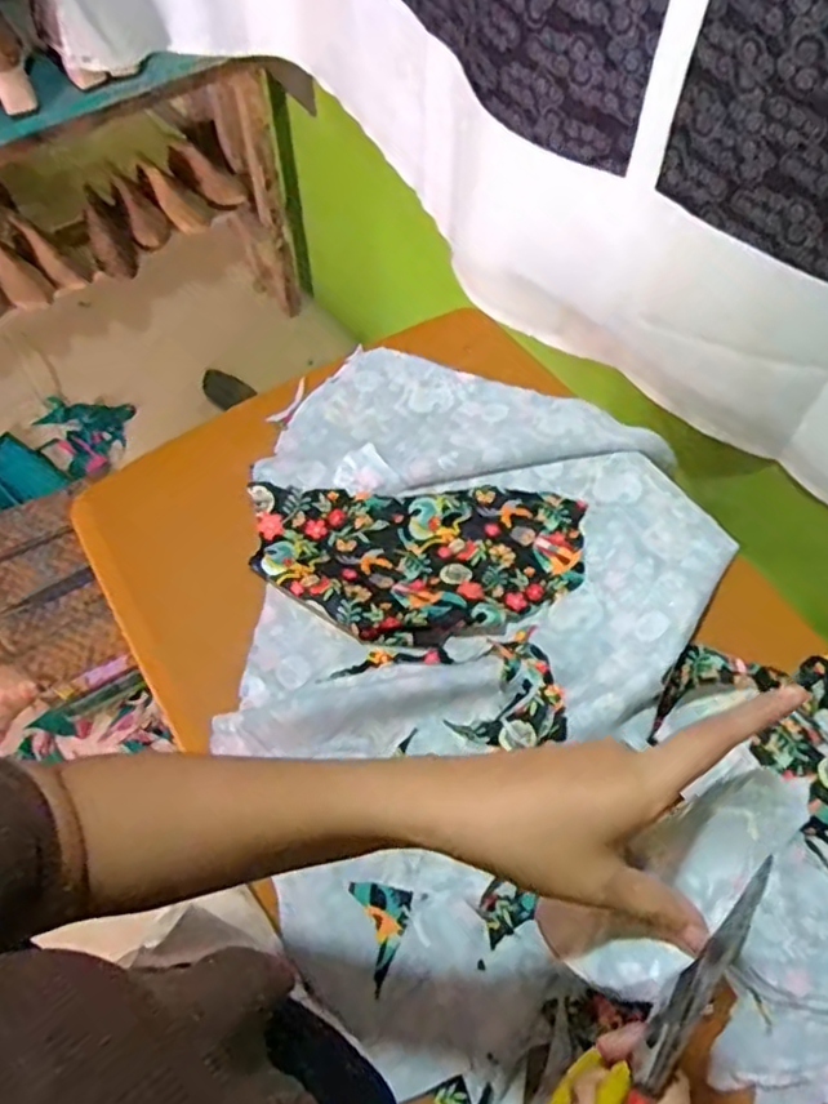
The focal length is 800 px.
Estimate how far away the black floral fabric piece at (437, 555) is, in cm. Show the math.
Opposite edges: (250, 563), (584, 570)
True size ~ 29.0 cm
Size in the image = sqrt((584 - 250)**2 + (570 - 563)**2) = 334 px
Distance from the camera = focal length * true size / size in the image = 800 * 29.0 / 334 = 69.5 cm
